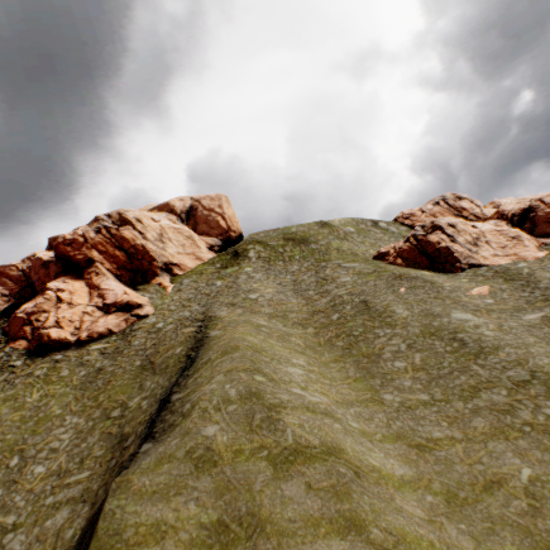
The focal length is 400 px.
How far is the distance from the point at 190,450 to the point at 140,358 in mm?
22551

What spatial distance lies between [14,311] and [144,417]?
116 ft

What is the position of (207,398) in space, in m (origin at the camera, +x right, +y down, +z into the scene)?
(-3.36, 6.41, 20.68)

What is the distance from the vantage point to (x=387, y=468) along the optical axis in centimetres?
1636

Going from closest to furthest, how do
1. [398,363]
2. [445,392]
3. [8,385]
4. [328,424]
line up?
[328,424] < [445,392] < [398,363] < [8,385]

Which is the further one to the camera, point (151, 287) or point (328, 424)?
point (151, 287)

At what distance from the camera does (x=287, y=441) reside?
55.7 ft

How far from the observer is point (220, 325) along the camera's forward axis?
116 feet

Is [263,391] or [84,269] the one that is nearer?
[263,391]

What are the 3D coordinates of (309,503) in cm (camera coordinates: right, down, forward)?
(125, 842, 1402)

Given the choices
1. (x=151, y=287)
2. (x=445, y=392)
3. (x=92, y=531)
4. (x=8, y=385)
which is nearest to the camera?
(x=92, y=531)

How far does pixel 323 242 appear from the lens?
5849cm

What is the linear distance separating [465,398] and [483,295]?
52.0 feet

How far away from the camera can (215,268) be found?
55.5 meters

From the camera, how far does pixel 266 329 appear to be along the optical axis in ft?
106

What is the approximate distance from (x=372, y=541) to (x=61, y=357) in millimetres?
38659

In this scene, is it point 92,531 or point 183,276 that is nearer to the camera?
point 92,531

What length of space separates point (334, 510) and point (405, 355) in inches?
583

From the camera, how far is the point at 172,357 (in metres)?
34.4

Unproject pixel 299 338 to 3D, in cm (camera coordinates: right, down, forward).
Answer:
(199, 512, 3178)

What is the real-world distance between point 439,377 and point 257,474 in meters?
13.4

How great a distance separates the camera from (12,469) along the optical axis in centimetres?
2868

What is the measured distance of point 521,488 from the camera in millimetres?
14707
